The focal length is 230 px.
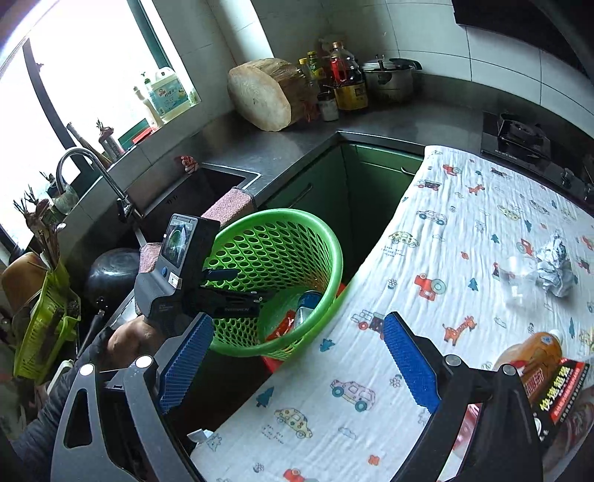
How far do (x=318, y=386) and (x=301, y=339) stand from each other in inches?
2.58

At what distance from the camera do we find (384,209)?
2.540 feet

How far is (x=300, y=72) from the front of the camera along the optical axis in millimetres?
549

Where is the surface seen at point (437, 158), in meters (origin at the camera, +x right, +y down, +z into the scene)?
(0.316, -0.211, 0.408)

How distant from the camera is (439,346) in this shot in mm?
210

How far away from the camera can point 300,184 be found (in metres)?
0.63

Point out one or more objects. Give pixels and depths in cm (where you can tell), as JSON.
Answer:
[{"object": "clear plastic cup", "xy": [514, 278]}, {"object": "wooden chopping block", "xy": [264, 96], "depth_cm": 65.0}, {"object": "pot", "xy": [390, 78], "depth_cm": 61.4}, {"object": "orange bottle", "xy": [534, 352]}]

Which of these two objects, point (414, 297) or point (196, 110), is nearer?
point (414, 297)

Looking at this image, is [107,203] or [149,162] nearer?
[107,203]

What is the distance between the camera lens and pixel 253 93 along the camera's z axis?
0.68m

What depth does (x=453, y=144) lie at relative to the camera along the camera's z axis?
46.0 cm

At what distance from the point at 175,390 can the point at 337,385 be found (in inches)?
8.01

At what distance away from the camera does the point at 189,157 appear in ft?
2.50

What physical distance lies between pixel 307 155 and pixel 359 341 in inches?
20.55

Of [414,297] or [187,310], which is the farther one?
[414,297]

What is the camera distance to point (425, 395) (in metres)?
0.07

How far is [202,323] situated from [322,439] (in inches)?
7.98

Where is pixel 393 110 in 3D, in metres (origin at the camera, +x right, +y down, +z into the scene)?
(0.358, -0.524, 0.669)
